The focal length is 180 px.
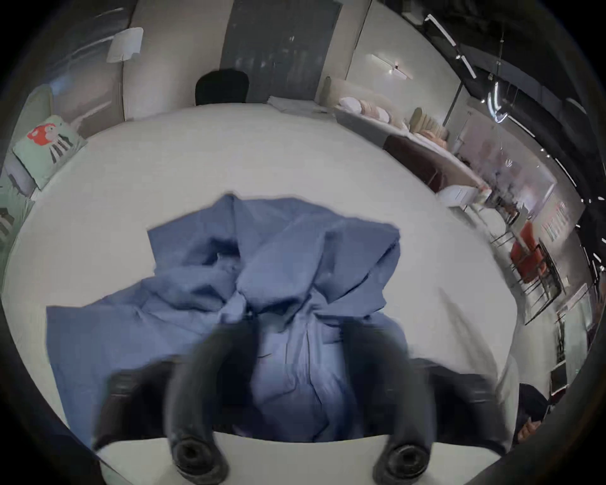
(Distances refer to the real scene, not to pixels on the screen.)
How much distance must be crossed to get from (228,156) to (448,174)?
63.78 inches

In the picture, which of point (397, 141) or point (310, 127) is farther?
point (397, 141)

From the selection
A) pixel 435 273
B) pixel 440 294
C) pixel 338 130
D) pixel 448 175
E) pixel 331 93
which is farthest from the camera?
pixel 331 93

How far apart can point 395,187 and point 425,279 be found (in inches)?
10.97

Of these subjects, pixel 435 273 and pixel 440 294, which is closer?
pixel 440 294

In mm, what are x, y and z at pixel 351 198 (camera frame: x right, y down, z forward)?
(86, -77, 307)

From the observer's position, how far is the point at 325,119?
2.589 feet

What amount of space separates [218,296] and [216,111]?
0.876 m

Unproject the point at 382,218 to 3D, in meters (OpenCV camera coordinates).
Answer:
(0.138, -0.041, 0.292)

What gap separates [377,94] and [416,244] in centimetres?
331.8

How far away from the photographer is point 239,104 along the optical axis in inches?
31.63

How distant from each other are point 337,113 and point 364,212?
246.2 centimetres

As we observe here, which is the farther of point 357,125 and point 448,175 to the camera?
point 357,125

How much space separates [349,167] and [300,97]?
8.620ft

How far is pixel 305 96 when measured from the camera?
6.990 feet

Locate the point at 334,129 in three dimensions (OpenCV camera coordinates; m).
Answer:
(0.132, -0.484, 0.670)

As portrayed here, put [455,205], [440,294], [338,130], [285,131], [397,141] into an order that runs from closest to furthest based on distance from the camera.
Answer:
[440,294], [285,131], [338,130], [397,141], [455,205]

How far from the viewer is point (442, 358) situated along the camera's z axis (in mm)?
135

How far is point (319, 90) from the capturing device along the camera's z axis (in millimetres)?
2096

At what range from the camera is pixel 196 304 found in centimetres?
11.0

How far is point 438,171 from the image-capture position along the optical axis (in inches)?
42.74

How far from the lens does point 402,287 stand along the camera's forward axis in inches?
7.89

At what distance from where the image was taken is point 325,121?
77.4 cm
